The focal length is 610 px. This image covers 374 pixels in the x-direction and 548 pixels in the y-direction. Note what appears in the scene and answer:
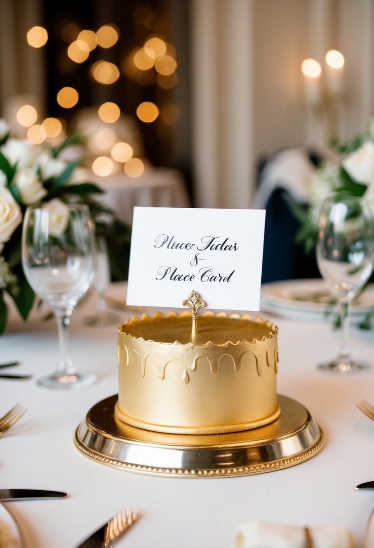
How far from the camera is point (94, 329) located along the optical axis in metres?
1.26

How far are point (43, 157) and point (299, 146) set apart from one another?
536 centimetres

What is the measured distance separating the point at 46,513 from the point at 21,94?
7428mm

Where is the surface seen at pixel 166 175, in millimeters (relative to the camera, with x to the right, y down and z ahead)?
(-180, -877, 5422)

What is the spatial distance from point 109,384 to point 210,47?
5825 millimetres

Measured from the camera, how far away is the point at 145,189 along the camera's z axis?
4.29 m

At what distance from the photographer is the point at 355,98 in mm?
5984

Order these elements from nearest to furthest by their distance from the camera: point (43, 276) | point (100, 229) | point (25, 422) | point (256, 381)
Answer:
1. point (256, 381)
2. point (25, 422)
3. point (43, 276)
4. point (100, 229)

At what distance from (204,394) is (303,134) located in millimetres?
6029

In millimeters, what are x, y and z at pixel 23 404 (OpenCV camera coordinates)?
(-224, 178, 839)

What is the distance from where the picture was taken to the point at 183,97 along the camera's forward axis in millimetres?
6605

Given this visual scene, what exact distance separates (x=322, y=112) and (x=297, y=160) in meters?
2.65

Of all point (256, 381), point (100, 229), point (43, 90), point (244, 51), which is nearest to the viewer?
point (256, 381)

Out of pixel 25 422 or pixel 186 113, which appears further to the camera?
pixel 186 113

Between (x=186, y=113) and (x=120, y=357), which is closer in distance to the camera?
(x=120, y=357)

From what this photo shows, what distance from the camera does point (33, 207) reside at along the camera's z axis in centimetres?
92

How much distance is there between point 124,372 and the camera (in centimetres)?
66

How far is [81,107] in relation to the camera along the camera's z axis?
7.18m

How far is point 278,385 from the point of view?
0.88m

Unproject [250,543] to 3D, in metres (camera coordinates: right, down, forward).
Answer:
(0.05, 0.20, 0.45)

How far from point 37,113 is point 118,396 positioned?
6.53 meters

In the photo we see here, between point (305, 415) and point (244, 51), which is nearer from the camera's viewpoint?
point (305, 415)

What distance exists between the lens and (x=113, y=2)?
675 centimetres
